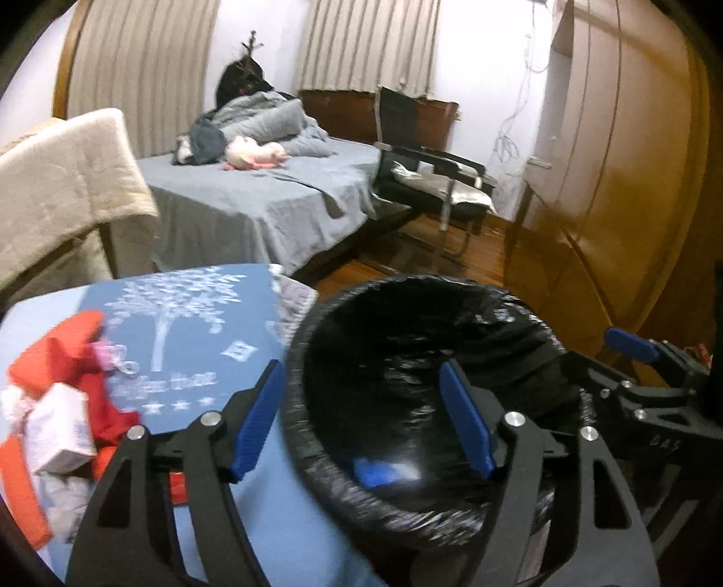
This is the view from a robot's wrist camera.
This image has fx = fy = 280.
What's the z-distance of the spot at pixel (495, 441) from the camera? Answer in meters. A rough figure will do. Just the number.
0.07

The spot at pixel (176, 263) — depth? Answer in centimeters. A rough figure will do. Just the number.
107

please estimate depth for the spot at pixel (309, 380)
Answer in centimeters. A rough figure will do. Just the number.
24

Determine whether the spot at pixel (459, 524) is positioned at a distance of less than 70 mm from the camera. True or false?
False.

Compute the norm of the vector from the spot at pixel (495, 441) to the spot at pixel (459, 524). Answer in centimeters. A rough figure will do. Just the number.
12

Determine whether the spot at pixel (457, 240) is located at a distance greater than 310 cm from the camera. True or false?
False.

